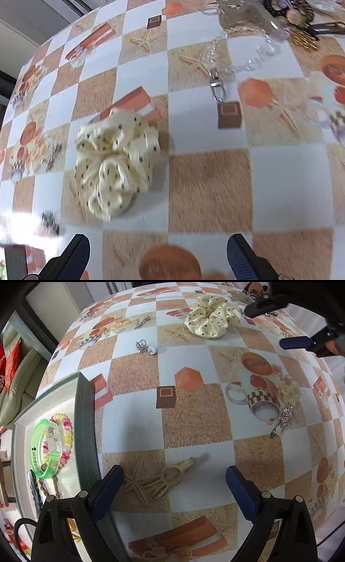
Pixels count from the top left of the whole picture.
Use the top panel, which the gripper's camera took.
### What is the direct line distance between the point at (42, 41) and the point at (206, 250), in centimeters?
Approximately 96.0cm.

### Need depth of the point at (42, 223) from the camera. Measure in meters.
Approximately 0.207m.

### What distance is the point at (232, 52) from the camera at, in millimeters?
Approximately 192mm.

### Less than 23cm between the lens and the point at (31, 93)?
No.

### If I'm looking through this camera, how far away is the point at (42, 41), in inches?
Approximately 27.5in.

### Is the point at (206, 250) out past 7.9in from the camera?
No.

